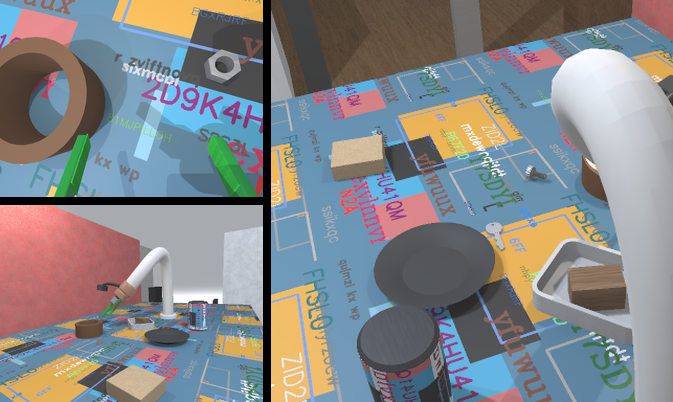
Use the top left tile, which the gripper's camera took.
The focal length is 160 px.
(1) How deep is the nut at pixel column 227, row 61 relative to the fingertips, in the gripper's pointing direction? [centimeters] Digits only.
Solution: 7.7
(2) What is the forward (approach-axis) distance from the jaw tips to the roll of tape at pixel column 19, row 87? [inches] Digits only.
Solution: 2.8
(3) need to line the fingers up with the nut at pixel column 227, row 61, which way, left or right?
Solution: right
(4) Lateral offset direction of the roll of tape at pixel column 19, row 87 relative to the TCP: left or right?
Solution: left
